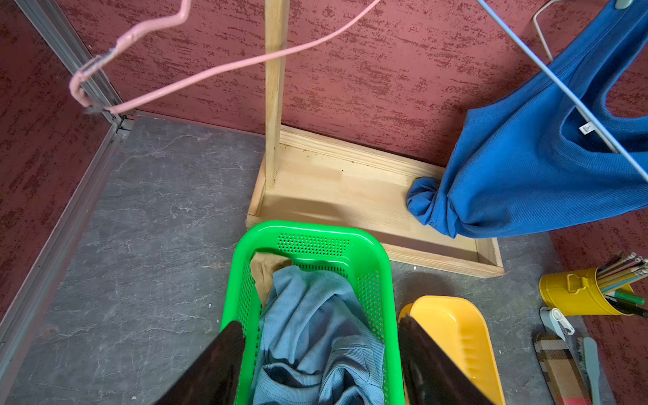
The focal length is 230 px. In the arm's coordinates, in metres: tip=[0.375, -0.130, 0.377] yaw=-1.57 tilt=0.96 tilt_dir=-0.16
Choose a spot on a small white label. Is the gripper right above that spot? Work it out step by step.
Small white label: at (588, 127)
Where the gripper would land: (278, 327)
Error right in the image ≈ 0.371 m
Error up in the image ≈ 0.220 m
Image right, in the arm's axes = (cos(yaw), sin(yaw)) = (cos(-1.57), sin(-1.57)) = (0.001, -1.000)
Image up, in the arm's axes = (-sin(yaw), cos(yaw)) = (1.000, 0.001)
Move = error right · image right + error up · image up = 0.371 · (0.001, -1.000) + 0.220 · (1.000, 0.001) = (0.220, -0.371) m
New position = tip + move = (0.375, -0.130) + (0.220, -0.371) = (0.595, -0.501) m
Distance to move = √(0.220² + (-0.371)²) = 0.431 m
Lined up (within 0.02 m)? 0.431 ≥ 0.02, so no
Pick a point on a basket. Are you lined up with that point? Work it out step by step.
Basket: at (338, 249)
Where the gripper would land: (278, 327)
Error right in the image ≈ 0.109 m
Error up in the image ≈ 0.129 m
Image right, in the arm's axes = (cos(yaw), sin(yaw)) = (cos(-1.57), sin(-1.57)) = (0.001, -1.000)
Image up, in the arm's axes = (-sin(yaw), cos(yaw)) = (1.000, 0.001)
Move = error right · image right + error up · image up = 0.109 · (0.001, -1.000) + 0.129 · (1.000, 0.001) = (0.129, -0.109) m
New position = tip + move = (0.375, -0.130) + (0.129, -0.109) = (0.504, -0.239) m
Distance to move = √(0.129² + (-0.109)²) = 0.169 m
Lined up (within 0.02 m)? 0.169 ≥ 0.02, so no
